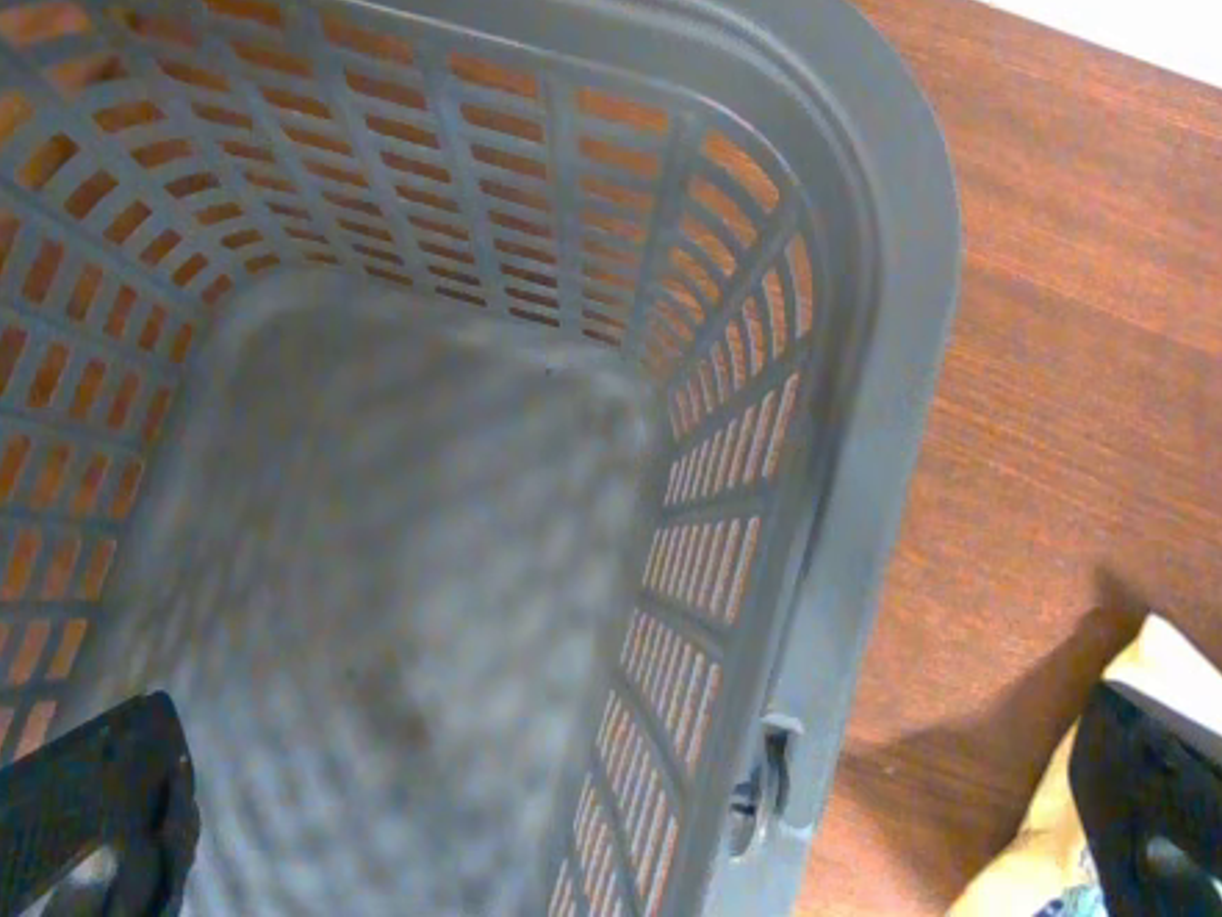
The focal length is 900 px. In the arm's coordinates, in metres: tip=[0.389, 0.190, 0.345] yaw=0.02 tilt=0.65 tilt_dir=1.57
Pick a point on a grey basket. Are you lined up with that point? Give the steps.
Grey basket: pixel (417, 234)
Going straight down, the gripper lands at: (624, 629)
Error right in the picture ≈ -0.085 m
Error up in the picture ≈ 0.156 m
Picture right, in the arm's axes = (cos(yaw), sin(yaw)) = (cos(0.02), sin(0.02)) = (1.000, 0.020)
Picture up, in the arm's axes = (-sin(yaw), cos(yaw)) = (-0.020, 1.000)
Move = error right × picture right + error up × picture up = -0.085 × (1.000, 0.020) + 0.156 × (-0.020, 1.000) = (-0.088, 0.154) m
New position = tip + move = (0.389, 0.190) + (-0.088, 0.154) = (0.301, 0.344) m
Distance to move = √((-0.088)² + 0.154²) = 0.177 m
Lined up (within 0.02 m)? 0.177 ≥ 0.02, so no
